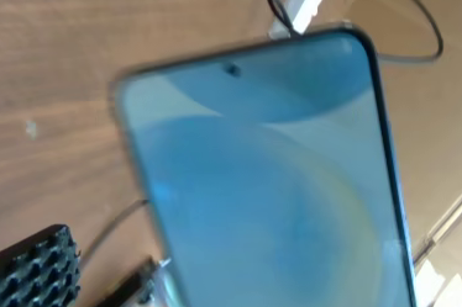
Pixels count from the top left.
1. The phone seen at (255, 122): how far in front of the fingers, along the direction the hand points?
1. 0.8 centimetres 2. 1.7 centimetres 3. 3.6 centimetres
3. 3.6 centimetres
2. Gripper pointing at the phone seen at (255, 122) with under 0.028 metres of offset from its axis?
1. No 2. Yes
2. Yes
